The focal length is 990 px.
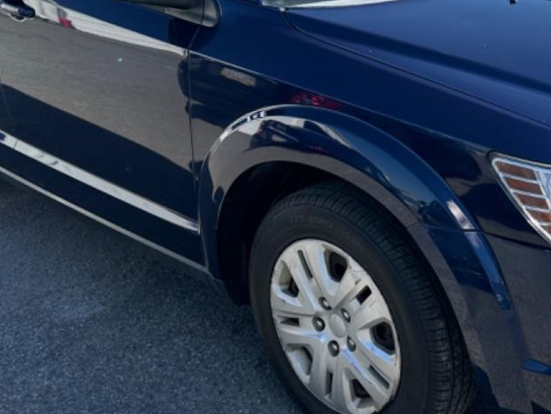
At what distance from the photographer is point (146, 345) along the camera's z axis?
11.9 feet

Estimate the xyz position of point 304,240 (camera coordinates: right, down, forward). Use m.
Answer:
(0.08, 0.10, 2.81)

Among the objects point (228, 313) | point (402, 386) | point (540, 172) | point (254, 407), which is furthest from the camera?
point (228, 313)

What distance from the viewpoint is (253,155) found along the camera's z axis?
285 centimetres

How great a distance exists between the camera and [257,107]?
283 centimetres

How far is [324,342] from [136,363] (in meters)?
0.90

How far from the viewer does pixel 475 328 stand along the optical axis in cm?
242

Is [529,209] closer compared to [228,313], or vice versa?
[529,209]

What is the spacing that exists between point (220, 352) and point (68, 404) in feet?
1.75

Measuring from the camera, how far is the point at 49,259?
4389 millimetres

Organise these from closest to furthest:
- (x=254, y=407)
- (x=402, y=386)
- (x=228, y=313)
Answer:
(x=402, y=386) < (x=254, y=407) < (x=228, y=313)

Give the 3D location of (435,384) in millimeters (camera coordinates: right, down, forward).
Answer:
(415, 460, 2564)

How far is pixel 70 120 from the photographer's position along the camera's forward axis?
365 cm

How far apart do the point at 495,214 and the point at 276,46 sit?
0.86 metres

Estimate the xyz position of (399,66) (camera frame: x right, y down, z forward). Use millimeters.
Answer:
(324, -368, 2561)

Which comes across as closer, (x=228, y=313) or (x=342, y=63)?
(x=342, y=63)

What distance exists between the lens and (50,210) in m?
4.91

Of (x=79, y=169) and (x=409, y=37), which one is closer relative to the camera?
(x=409, y=37)

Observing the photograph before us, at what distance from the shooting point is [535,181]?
2.26 meters

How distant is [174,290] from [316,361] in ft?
3.95

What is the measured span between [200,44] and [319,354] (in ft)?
3.24

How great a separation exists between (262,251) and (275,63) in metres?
0.57

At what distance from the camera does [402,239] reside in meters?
2.54
